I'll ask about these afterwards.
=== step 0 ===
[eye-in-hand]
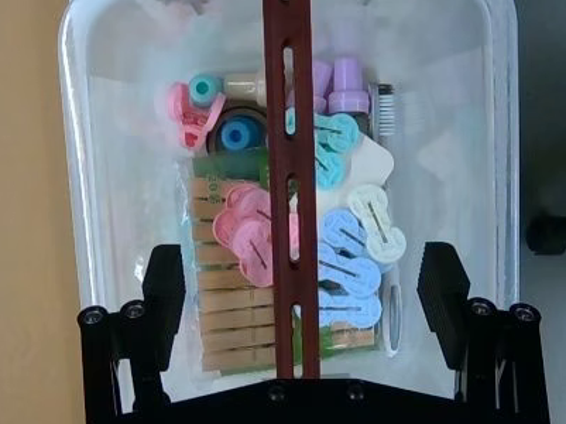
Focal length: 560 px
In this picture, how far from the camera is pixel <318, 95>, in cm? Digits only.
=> 36.5
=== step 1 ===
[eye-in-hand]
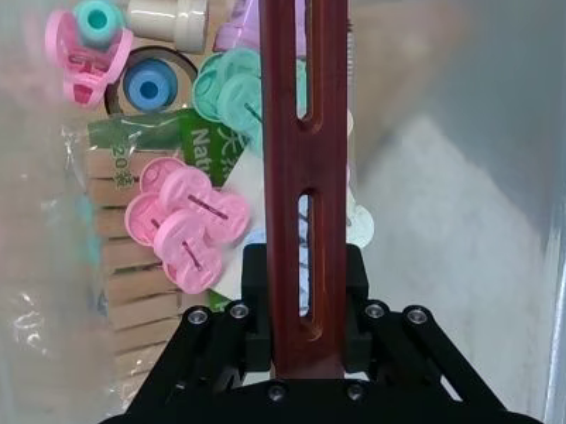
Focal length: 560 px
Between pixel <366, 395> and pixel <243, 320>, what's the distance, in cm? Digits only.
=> 4.2
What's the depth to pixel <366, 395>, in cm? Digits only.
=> 12.2
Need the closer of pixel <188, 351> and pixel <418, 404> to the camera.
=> pixel <418, 404>
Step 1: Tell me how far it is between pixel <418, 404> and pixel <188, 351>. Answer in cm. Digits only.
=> 5.8
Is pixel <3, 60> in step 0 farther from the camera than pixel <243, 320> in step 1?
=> Yes
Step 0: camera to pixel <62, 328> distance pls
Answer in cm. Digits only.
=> 44.9
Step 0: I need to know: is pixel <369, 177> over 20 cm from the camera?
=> Yes
